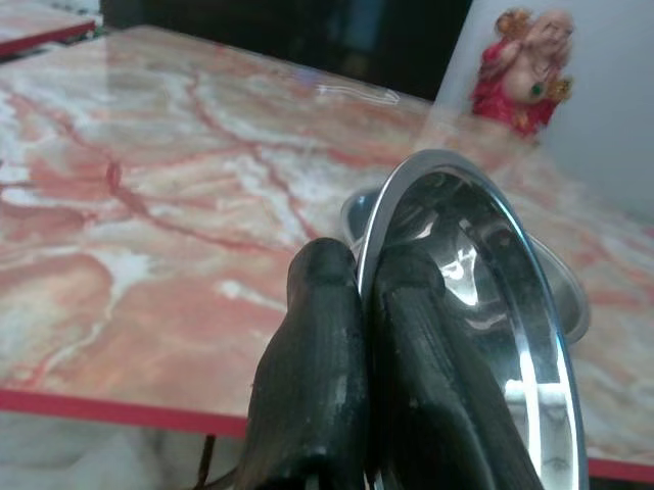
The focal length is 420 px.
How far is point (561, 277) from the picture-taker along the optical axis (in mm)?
336

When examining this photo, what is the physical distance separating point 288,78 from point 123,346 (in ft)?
2.262

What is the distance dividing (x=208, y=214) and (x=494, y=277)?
22.4cm

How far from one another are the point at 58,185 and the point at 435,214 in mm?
287

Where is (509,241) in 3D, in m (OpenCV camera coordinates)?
(0.079, -0.001, 0.179)

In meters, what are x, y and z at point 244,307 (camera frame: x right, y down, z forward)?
(-0.052, 0.039, 0.256)

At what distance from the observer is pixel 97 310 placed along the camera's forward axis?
0.739ft

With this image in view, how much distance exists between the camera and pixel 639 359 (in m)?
0.322

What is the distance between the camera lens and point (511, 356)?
0.617ft

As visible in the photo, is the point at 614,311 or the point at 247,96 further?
the point at 247,96

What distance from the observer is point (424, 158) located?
0.420ft

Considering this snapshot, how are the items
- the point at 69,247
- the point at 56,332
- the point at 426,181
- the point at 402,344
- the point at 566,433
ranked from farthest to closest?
1. the point at 69,247
2. the point at 56,332
3. the point at 566,433
4. the point at 426,181
5. the point at 402,344

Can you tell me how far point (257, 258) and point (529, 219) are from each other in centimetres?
36.9

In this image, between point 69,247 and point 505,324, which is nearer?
point 505,324

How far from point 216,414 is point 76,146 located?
292 millimetres

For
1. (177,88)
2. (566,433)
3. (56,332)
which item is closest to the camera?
(566,433)

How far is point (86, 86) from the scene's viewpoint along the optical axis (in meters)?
0.489

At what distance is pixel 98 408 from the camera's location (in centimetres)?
18.8

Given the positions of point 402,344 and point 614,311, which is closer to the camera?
point 402,344

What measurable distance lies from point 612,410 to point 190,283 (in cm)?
28.5

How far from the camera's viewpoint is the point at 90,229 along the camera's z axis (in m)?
0.278

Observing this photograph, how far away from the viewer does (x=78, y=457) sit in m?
0.835

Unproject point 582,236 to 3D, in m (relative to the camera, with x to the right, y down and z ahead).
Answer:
(0.317, -0.010, 0.512)
